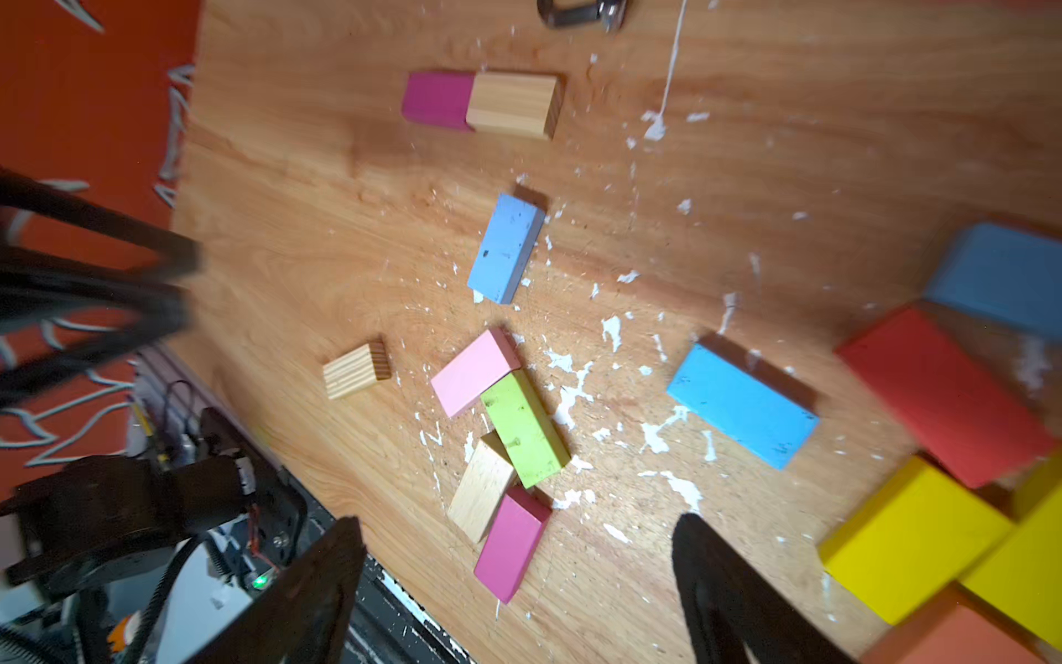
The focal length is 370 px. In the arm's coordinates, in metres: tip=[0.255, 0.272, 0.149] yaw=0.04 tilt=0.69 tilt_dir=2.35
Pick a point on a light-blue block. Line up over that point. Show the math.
Light-blue block: at (713, 388)
Where the gripper would land: (636, 425)
Gap right in the picture ≈ 0.040 m
Gap up in the picture ≈ 0.024 m
Picture right, in the arm's axes = (cos(yaw), sin(yaw)) = (cos(0.04), sin(0.04)) = (0.999, 0.040)
Picture up, in the arm's axes = (-sin(yaw), cos(yaw)) = (-0.040, 0.999)
Move = gap right · picture right + gap up · picture up = 0.040 · (0.999, 0.040) + 0.024 · (-0.040, 0.999) = (0.039, 0.026) m
Goal = tip + move = (0.255, 0.272) + (0.039, 0.026) = (0.294, 0.298) m
Distance to move = √(0.039² + 0.026²) = 0.047 m
Already lined up (within 0.02 m)? 0.047 ≥ 0.02, so no
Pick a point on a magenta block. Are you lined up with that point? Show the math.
Magenta block: at (521, 517)
Where the gripper would land: (636, 425)
Gap right in the picture ≈ -0.064 m
Gap up in the picture ≈ -0.057 m
Picture right, in the arm's axes = (cos(yaw), sin(yaw)) = (cos(0.04), sin(0.04)) = (0.999, 0.040)
Picture up, in the arm's axes = (-sin(yaw), cos(yaw)) = (-0.040, 0.999)
Move = gap right · picture right + gap up · picture up = -0.064 · (0.999, 0.040) + (-0.057) · (-0.040, 0.999) = (-0.062, -0.060) m
Goal = tip + move = (0.255, 0.272) + (-0.062, -0.060) = (0.193, 0.212) m
Distance to move = √((-0.062)² + (-0.060)²) = 0.086 m
Lined up (within 0.02 m)? 0.086 ≥ 0.02, so no
